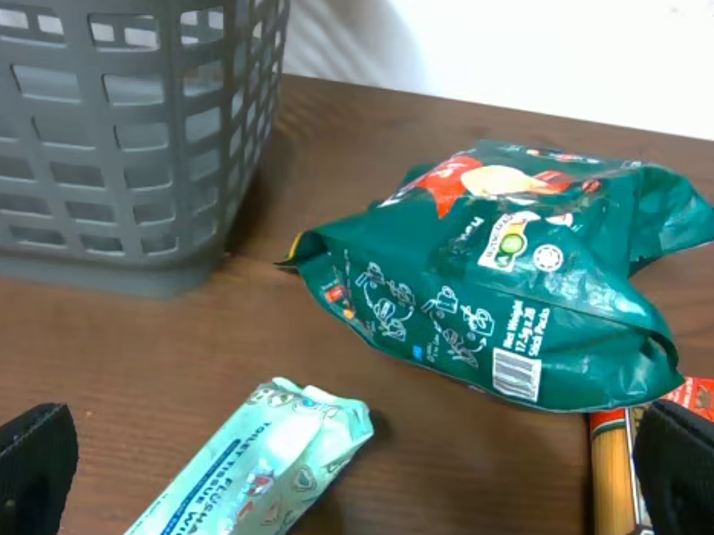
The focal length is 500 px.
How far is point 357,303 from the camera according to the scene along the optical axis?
0.29 m

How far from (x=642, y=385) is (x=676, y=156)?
43.3 cm

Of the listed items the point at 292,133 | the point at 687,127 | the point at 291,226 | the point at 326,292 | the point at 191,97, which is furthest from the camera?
the point at 687,127

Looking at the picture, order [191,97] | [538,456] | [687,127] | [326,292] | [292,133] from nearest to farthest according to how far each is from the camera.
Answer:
1. [191,97]
2. [538,456]
3. [326,292]
4. [292,133]
5. [687,127]

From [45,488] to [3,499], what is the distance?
13 mm

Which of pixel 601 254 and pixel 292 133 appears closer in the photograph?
pixel 601 254

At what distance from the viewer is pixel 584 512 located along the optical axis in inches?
9.44

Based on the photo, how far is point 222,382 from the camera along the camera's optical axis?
27.1 cm

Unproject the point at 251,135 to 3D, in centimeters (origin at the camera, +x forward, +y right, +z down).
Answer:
(31.1, -6.6, -8.3)

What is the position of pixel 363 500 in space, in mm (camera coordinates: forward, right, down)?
(233, 3, 110)

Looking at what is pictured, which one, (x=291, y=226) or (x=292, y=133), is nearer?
(x=291, y=226)

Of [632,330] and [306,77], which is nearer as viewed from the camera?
[632,330]

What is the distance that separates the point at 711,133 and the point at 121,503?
70.5cm

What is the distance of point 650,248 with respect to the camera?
0.993ft

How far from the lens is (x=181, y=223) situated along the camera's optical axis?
0.26 metres

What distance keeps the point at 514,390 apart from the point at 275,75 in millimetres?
266

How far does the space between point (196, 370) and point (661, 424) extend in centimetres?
23.9

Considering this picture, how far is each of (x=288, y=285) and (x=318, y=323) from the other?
1.50 inches

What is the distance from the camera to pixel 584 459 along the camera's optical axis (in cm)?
26.1

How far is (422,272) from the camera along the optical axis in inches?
10.04

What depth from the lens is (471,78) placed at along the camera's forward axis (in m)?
0.58

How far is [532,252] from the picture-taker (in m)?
0.23

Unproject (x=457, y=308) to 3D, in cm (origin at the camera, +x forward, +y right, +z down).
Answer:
(24.8, 5.1, 2.0)
